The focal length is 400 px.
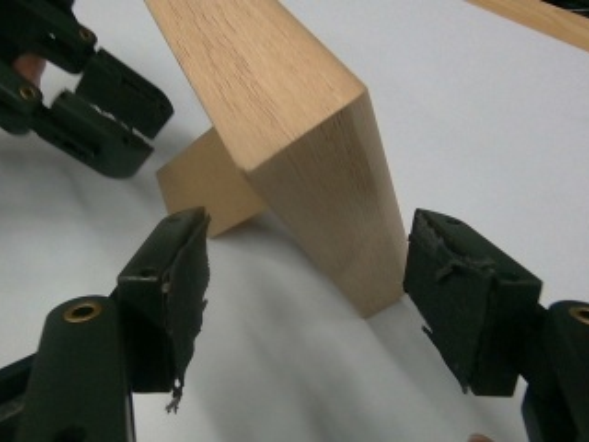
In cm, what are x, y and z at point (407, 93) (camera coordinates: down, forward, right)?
(-8.6, 27.3, 7.5)

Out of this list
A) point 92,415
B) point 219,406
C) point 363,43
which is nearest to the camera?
point 92,415

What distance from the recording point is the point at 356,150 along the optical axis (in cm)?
8.4

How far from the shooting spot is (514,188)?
22.1cm

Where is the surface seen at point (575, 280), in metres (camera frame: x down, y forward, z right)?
(0.027, 0.188, 0.126)

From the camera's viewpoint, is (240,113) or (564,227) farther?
(564,227)

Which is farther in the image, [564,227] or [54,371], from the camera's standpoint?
[564,227]

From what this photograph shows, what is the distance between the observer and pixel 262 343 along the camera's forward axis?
166 mm

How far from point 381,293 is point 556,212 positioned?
0.12 m

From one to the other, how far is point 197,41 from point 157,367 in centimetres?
7.5

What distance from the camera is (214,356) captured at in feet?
0.53

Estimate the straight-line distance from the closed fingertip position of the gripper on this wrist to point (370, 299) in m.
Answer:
0.06

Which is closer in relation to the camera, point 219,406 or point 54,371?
point 54,371

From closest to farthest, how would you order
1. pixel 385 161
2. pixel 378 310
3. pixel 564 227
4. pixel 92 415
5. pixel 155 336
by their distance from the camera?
pixel 92 415, pixel 155 336, pixel 385 161, pixel 378 310, pixel 564 227

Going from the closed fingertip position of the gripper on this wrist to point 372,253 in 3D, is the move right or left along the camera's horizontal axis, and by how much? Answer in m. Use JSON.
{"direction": "right", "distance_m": 0.019}

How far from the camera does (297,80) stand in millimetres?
80

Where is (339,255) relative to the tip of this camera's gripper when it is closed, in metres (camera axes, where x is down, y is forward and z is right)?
(0.003, 0.005, 0.012)

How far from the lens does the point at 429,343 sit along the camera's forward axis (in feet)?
0.55

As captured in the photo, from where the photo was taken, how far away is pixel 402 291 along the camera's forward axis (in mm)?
171

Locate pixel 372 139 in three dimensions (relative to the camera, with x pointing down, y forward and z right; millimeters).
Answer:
(-17, 85, 16)

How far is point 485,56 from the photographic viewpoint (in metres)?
0.30

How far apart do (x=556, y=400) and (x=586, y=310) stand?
0.02 m

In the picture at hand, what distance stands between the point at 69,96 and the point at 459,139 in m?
0.21

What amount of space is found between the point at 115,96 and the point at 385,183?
0.13m

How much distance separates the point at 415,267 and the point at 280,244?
103mm

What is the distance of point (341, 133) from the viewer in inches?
3.08

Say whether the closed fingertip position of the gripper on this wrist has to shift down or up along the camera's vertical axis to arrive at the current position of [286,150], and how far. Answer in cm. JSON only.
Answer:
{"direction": "up", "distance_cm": 2.0}
